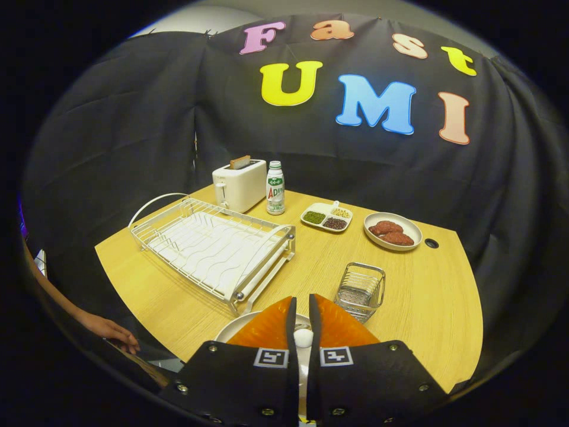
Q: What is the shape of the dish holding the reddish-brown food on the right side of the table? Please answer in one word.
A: Round
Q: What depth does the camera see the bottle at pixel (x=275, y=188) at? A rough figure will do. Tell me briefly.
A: Approximately 0.63 m.
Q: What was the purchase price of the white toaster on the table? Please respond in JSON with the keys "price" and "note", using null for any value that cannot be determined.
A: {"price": null, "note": "The purchase price cannot be determined from the photo."}
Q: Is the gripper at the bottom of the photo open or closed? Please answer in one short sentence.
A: The gripper is slightly open, with a narrow gap between its jaws.
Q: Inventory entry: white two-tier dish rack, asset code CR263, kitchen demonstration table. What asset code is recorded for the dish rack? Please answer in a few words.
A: Asset code CR263
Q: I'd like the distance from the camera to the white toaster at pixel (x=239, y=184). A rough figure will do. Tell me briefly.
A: Roughly 0.61 m.
